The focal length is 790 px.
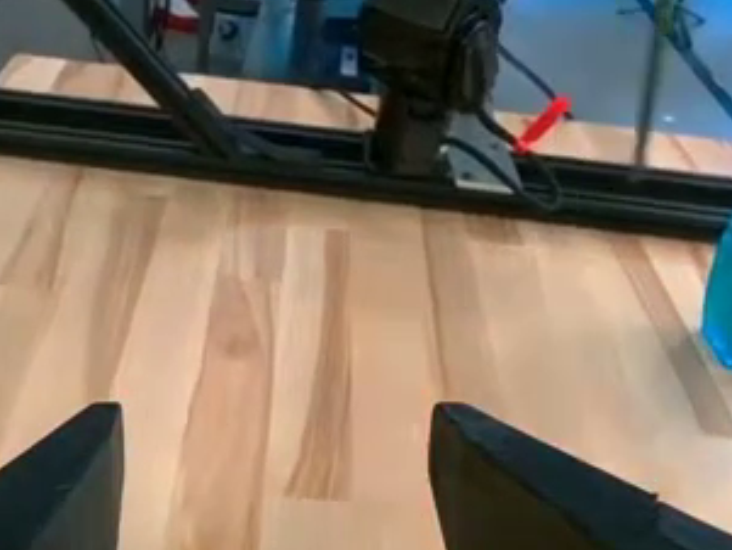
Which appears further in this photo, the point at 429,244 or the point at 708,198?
the point at 708,198

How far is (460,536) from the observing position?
99mm

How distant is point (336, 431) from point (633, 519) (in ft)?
1.142

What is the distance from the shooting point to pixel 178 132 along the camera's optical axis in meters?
0.606

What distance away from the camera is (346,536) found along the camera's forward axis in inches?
14.44

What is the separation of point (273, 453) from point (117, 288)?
15.6cm

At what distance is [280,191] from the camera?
0.602m

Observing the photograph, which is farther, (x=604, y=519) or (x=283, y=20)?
(x=283, y=20)

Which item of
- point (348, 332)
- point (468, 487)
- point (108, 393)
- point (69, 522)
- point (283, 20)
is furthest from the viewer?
point (283, 20)

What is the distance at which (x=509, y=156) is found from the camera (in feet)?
2.087

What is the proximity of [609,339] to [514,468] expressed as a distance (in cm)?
45.9

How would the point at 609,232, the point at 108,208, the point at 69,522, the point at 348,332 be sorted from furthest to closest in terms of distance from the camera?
the point at 609,232
the point at 108,208
the point at 348,332
the point at 69,522

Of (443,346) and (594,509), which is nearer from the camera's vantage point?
(594,509)

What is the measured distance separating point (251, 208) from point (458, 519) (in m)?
0.492

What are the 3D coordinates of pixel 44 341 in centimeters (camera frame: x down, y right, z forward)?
(3.8, -18.2, 42.4)

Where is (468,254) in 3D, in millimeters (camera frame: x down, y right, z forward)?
(-14, 68, 576)

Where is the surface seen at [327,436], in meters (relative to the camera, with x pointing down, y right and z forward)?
(0.085, -0.021, 0.414)

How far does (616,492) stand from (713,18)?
14.310 ft

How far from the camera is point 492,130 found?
22.70 inches

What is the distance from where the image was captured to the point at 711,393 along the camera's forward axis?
0.504m

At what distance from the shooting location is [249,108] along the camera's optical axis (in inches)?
27.12

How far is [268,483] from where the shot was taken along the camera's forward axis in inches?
15.01

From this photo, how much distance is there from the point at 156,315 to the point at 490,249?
24.8 centimetres
